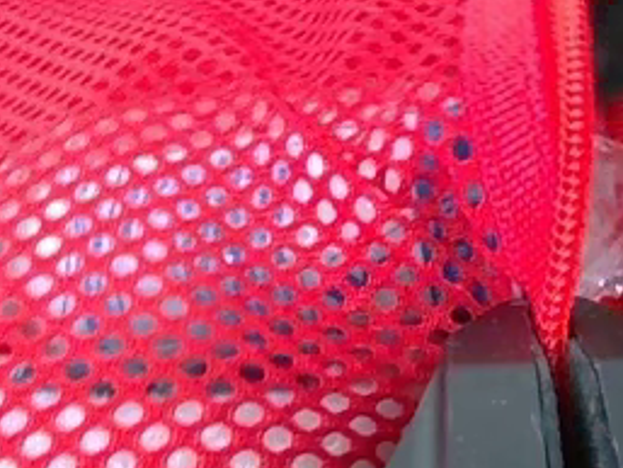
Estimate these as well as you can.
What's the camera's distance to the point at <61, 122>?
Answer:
13.3 centimeters
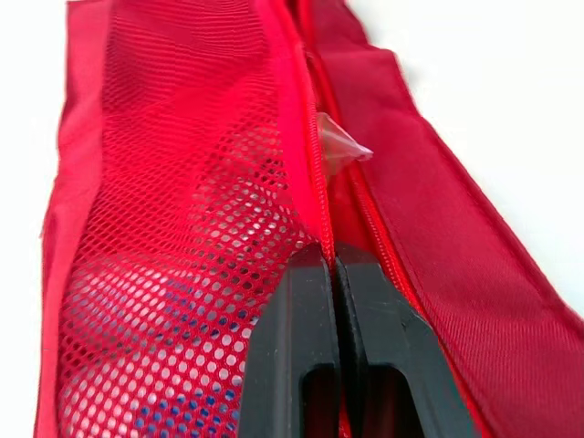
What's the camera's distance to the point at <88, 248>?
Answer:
13.5 centimeters
